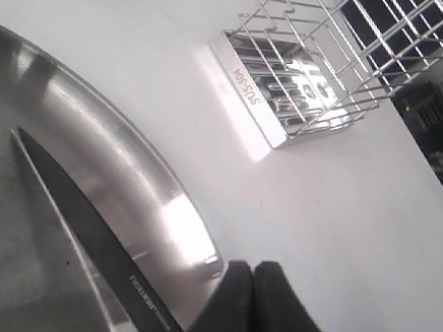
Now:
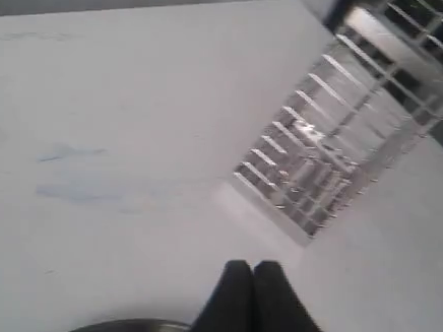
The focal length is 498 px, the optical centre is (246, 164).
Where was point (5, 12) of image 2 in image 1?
out of view
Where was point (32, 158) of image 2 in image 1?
out of view
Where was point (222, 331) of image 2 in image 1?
on the gripper
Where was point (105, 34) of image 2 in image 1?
out of view
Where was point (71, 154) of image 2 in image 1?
out of view
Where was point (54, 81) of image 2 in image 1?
out of view
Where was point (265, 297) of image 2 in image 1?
on the gripper
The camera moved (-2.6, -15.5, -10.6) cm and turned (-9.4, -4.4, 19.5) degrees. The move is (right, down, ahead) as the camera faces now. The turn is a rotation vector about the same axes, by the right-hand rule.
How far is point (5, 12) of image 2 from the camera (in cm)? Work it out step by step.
In image 1: out of view, so can't triangulate
Estimated depth: about 58.7 cm
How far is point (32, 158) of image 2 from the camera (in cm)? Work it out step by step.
In image 1: out of view, so can't triangulate
Estimated depth: about 38.8 cm
